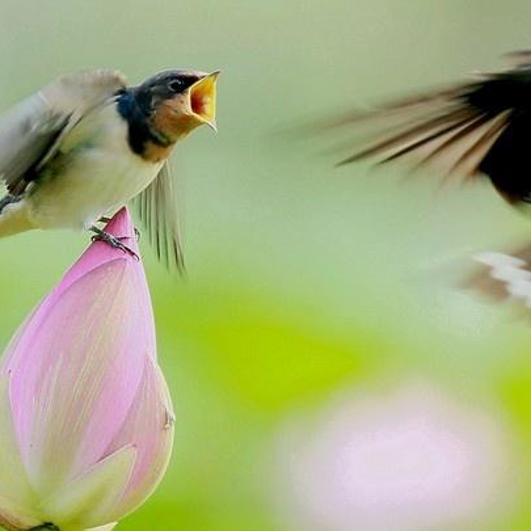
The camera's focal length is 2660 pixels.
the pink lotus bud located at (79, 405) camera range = 110 centimetres.
